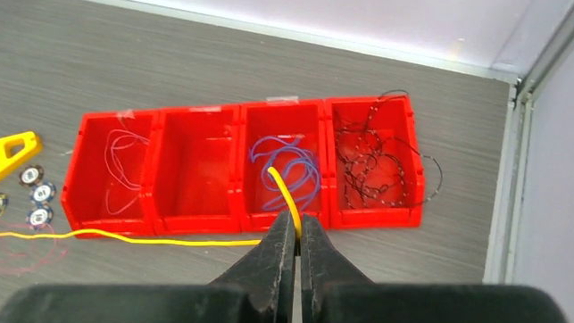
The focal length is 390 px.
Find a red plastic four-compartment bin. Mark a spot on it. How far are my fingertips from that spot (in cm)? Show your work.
Where the fingertips would meet: at (297, 222), depth ≈ 14.9 cm
Red plastic four-compartment bin: at (165, 184), depth ≈ 54.8 cm
Ahead = object depth - fingertip depth = 54.8 - 14.9 = 39.9 cm
Right of the fingertips ≈ -19.6 cm
Down from the fingertips ≈ -0.9 cm
Total distance = √(ahead² + right² + down²) = √(39.9² + (-19.6)² + (-0.9)²) = 44.5 cm
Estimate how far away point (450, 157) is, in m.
0.592
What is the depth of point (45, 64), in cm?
73.4
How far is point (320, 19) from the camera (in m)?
0.693
